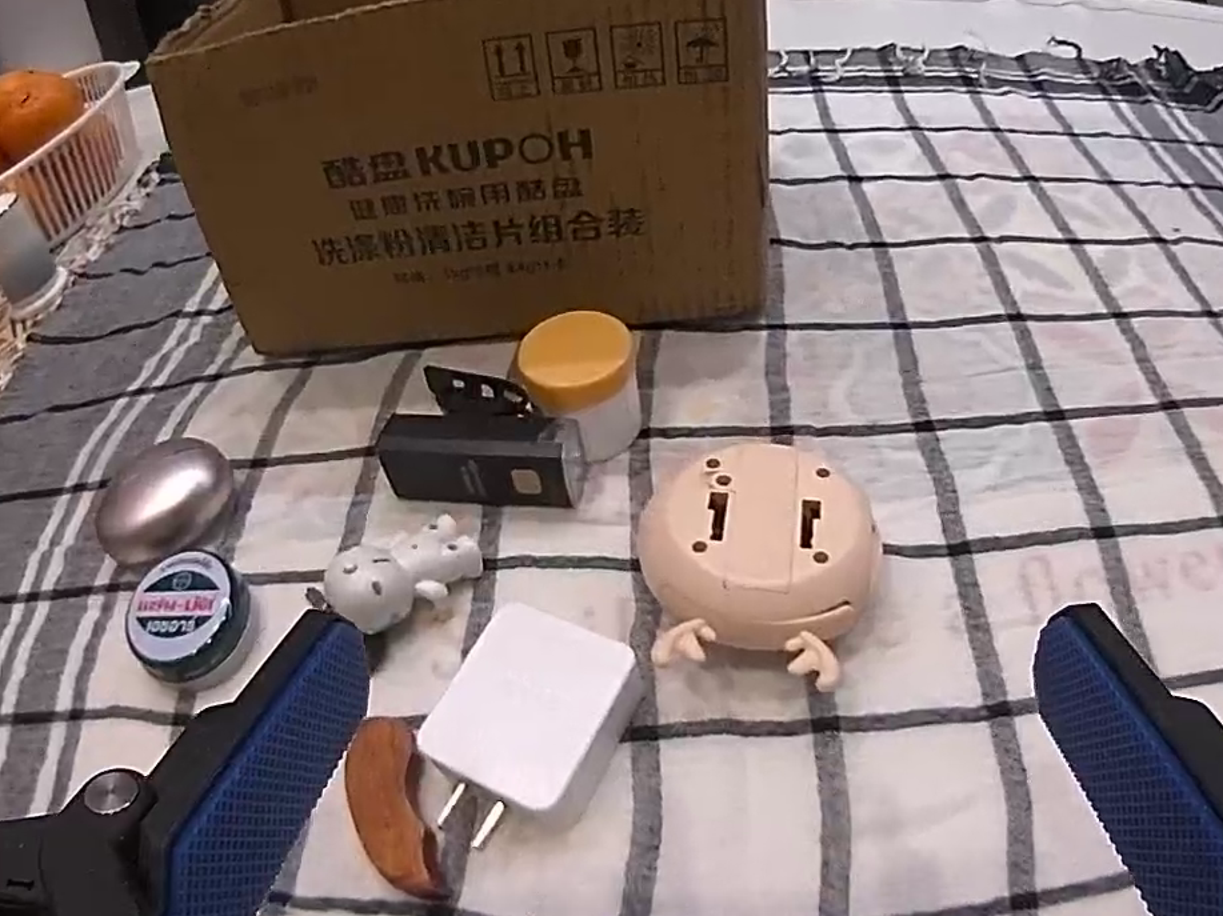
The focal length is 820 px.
[request] Pick the bigger one in real life: the yellow-lidded jar or the cardboard box near (459, 132).
[reply] the cardboard box
[request] Using the wrist camera's axes, express the position of the white charger near (534, 716) relative to the yellow-lidded jar near (578, 355) as left/right, up/down and forward/back distances.
[reply] left by 0.2 cm; down by 9.6 cm; back by 7.7 cm
[request] is the yellow-lidded jar left or right of the beige toy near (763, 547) in this picture?
[reply] left
[request] The beige toy is the goal: which vertical direction on screen gets the cardboard box near (459, 132) there?
[reply] down
